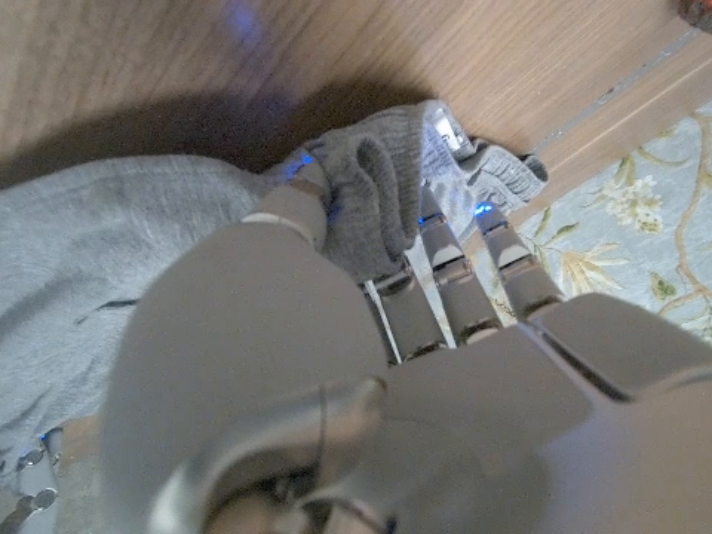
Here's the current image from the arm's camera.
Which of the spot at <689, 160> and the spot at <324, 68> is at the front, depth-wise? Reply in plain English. I'd say the spot at <324, 68>.
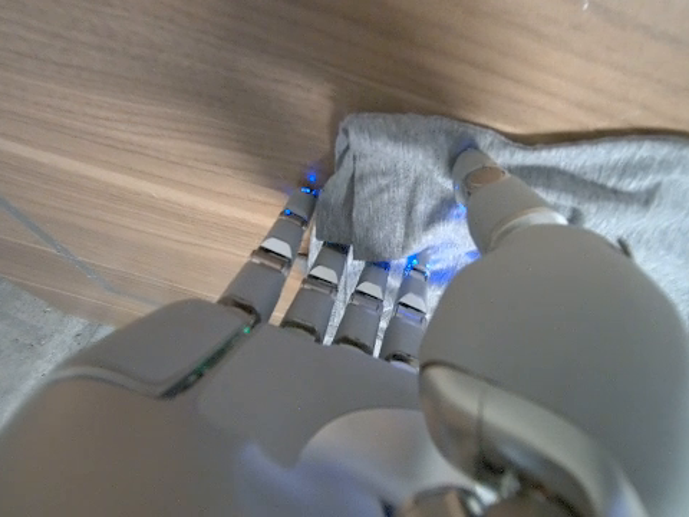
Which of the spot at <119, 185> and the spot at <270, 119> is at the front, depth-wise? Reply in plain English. I'd say the spot at <270, 119>.
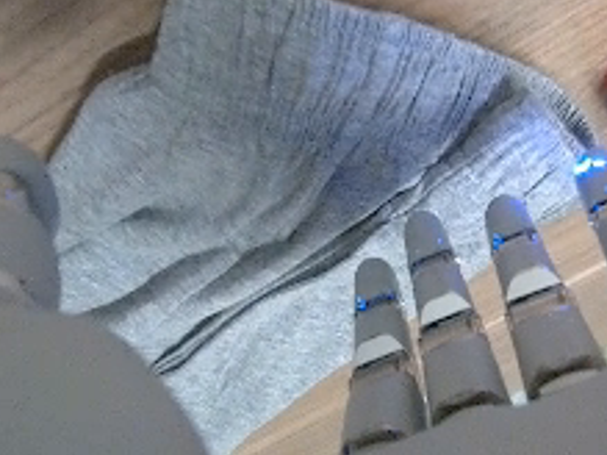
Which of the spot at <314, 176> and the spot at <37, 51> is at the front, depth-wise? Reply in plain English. I'd say the spot at <37, 51>.
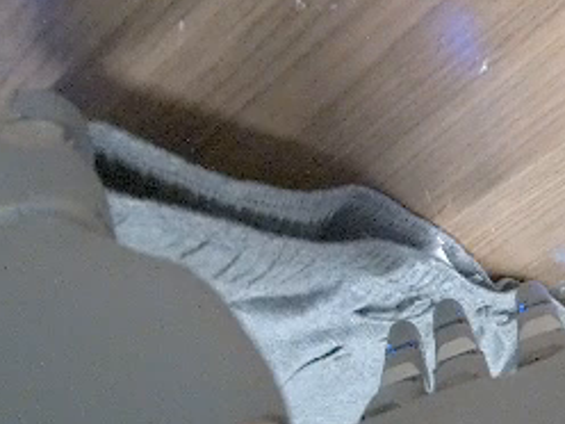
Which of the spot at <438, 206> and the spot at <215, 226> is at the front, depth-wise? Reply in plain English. I'd say the spot at <215, 226>.
